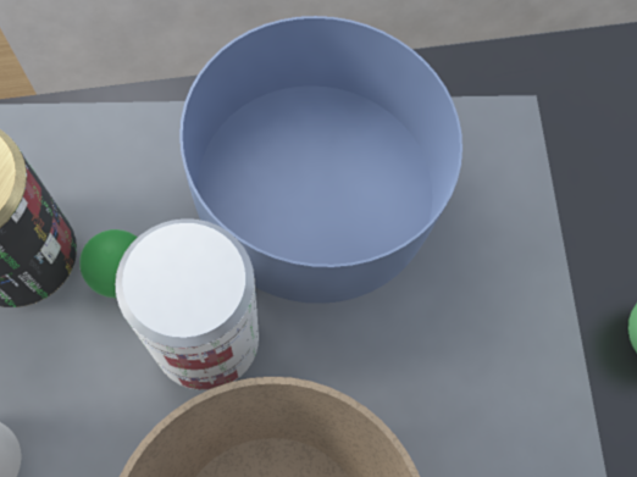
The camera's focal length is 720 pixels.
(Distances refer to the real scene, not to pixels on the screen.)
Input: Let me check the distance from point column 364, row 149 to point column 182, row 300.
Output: about 21.7 cm
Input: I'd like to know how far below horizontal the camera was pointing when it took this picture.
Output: about 68°
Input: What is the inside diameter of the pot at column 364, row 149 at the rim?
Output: about 16.5 cm
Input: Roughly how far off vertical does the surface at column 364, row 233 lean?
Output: about 90°
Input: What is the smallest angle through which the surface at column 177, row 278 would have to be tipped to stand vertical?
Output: about 90°
